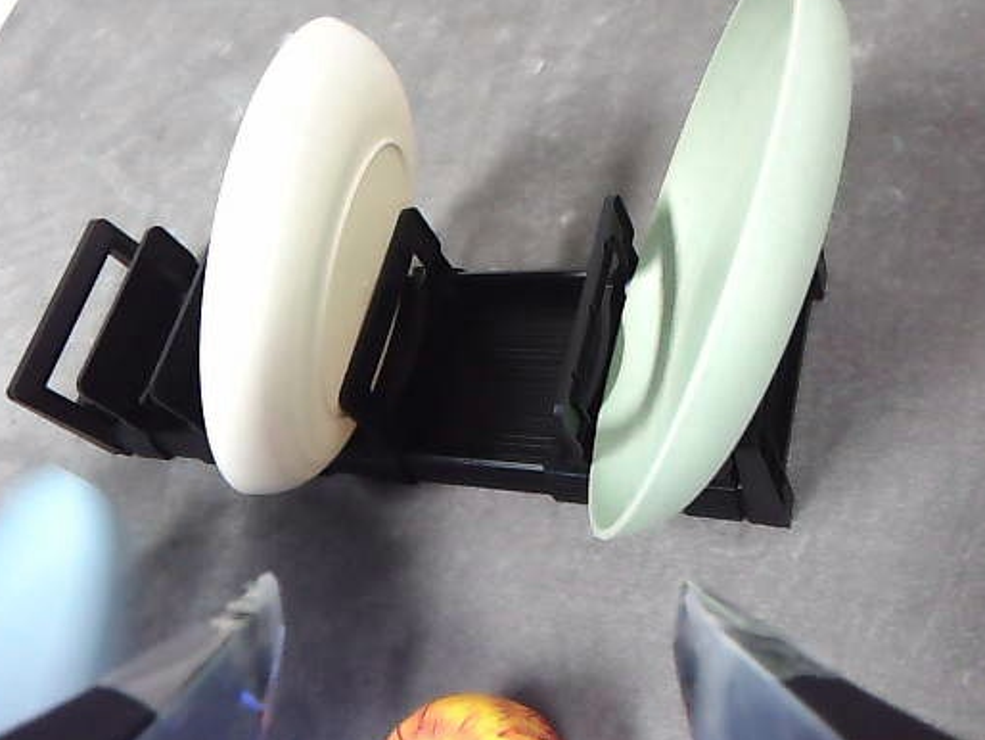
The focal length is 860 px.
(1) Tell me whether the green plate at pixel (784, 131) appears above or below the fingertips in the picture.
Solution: In the picture, the green plate at pixel (784, 131) is above the fingertips.
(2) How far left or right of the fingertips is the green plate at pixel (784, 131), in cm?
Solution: That's 7.3 cm to the right.
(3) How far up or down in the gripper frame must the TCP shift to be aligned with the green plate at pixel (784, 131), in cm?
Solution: Should be 6.6 cm up.
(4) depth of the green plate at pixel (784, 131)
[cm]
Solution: Roughly 20.5 cm from the viewpoint.
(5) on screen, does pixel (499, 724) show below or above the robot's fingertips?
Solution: In the image, pixel (499, 724) is below the robot's fingertips.
